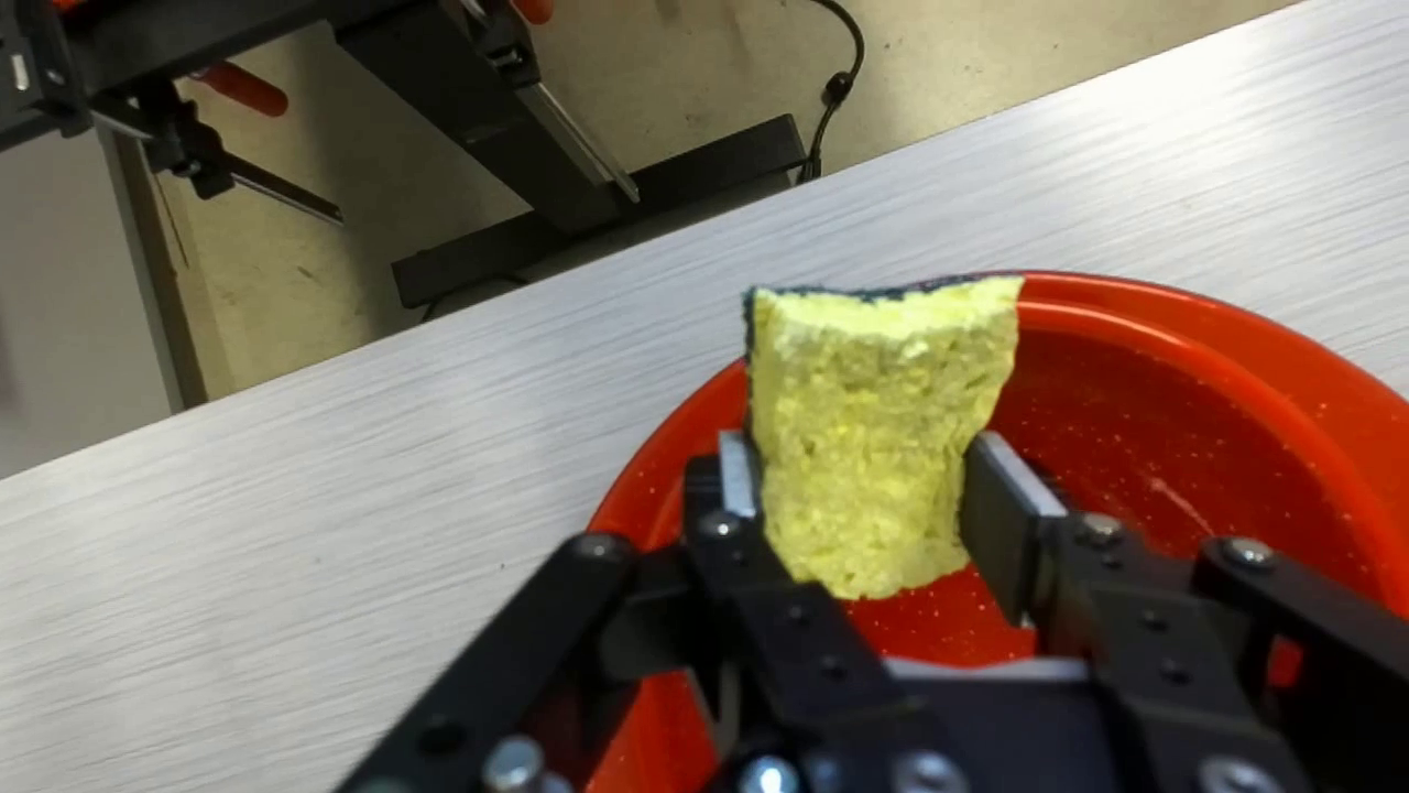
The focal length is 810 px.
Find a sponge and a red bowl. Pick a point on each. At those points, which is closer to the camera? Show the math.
Sponge: at (877, 367), depth ≈ 14.9 cm
Red bowl: at (1195, 420), depth ≈ 19.1 cm
Comparison: 14.9 < 19.1
Closer: sponge
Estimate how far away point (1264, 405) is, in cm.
18.0
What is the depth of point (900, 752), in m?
0.076
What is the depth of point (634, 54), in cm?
136.8
